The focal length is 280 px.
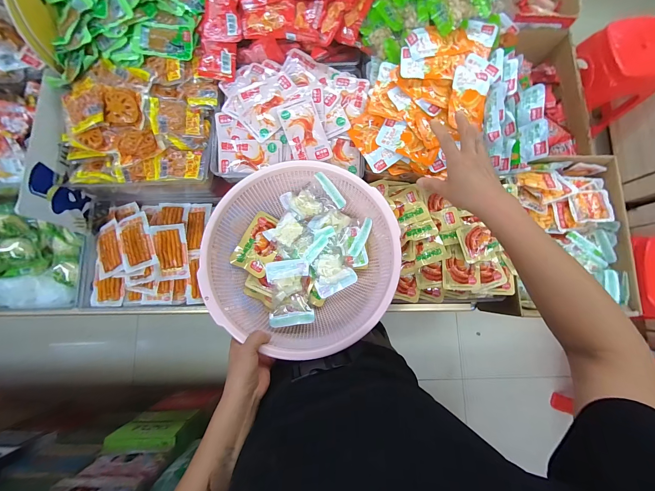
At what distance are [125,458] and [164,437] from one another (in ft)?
0.360

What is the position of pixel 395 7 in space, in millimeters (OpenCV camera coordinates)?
(130, -455, 525)

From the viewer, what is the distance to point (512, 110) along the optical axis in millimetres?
516

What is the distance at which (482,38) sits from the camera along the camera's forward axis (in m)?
0.520

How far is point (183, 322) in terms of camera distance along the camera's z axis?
5.531 feet

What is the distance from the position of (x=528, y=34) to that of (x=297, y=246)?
92.9cm

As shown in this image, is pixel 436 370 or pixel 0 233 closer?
pixel 0 233

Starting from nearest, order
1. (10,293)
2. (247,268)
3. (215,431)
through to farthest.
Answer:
(215,431)
(247,268)
(10,293)

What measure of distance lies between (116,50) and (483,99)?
0.711 meters

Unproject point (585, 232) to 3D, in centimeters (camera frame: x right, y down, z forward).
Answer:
(57.4, -2.9, 61.2)

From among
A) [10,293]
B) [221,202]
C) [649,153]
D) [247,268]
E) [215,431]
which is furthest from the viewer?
[649,153]

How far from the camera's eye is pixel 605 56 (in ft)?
3.788

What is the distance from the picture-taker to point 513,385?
131.0 centimetres

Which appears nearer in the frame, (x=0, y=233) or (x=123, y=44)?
(x=123, y=44)

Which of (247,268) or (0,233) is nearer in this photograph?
(247,268)

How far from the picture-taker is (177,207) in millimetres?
633

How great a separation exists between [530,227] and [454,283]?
0.234 m

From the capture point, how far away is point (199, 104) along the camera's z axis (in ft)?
1.811

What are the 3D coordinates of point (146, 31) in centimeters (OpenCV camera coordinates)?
(-35.4, -41.8, 53.8)

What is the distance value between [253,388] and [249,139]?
44.6 centimetres

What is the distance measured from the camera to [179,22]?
544 millimetres

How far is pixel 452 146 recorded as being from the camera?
404 mm

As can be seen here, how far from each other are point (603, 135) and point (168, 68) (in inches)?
81.54
